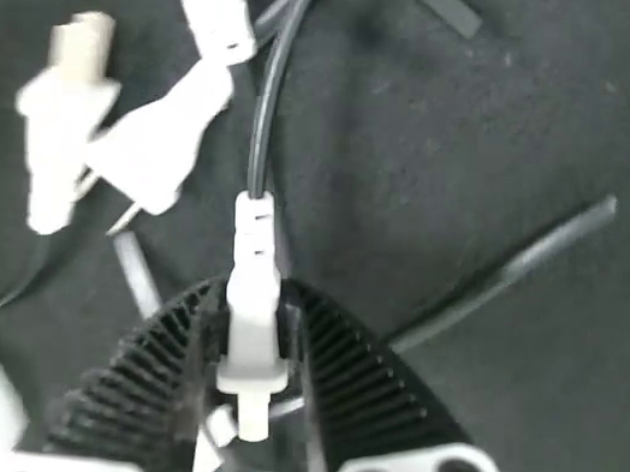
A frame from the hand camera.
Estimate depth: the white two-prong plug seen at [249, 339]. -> about 12.1 cm
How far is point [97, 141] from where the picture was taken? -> about 12.8 cm
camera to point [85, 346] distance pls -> about 17.4 cm
